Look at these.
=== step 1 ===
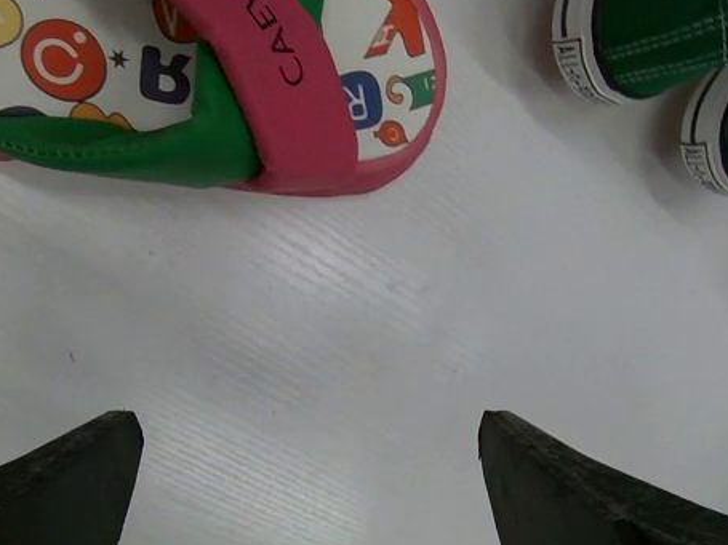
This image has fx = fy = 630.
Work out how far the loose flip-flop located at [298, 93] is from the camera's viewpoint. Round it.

8 in

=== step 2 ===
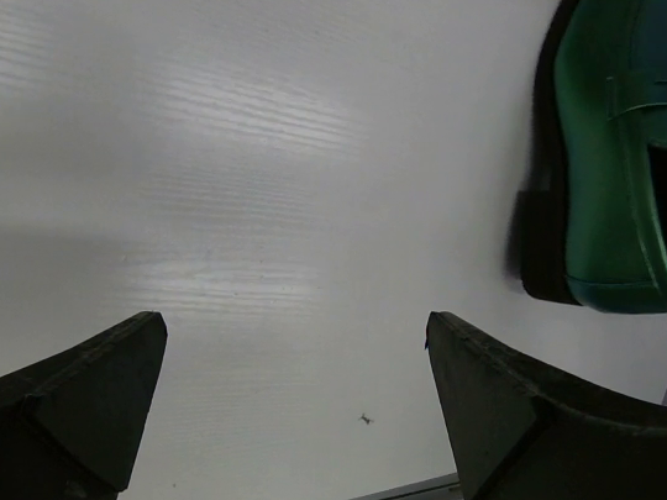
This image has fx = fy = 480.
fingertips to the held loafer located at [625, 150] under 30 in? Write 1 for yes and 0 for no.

1

